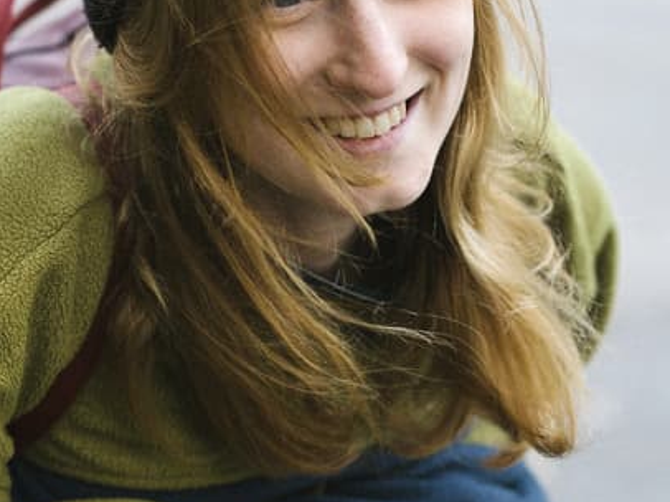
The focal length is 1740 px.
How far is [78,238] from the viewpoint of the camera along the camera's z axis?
1.45 meters

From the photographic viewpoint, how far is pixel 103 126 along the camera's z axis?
152 centimetres

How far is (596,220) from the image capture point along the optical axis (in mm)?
1879

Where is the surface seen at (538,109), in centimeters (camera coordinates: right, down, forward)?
(20, -14, 173)

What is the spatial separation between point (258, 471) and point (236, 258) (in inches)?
8.3

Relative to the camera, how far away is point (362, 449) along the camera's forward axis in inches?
62.9

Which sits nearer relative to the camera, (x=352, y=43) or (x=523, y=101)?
(x=352, y=43)

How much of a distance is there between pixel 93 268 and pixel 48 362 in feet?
0.29

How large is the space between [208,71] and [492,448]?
1.72 feet

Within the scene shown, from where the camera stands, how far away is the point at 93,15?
154 cm

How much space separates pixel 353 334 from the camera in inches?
63.7

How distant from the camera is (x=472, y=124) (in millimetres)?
1614

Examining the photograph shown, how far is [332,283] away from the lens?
161 centimetres

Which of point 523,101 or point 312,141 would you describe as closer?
point 312,141

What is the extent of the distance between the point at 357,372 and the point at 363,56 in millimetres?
282

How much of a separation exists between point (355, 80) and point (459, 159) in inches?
7.4

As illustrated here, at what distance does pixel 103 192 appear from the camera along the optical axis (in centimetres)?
148

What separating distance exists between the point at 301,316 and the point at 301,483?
0.19 meters

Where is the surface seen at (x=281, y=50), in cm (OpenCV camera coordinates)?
(-4, -17, 144)

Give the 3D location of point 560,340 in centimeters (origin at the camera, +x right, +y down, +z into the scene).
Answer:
(22, 9, 170)
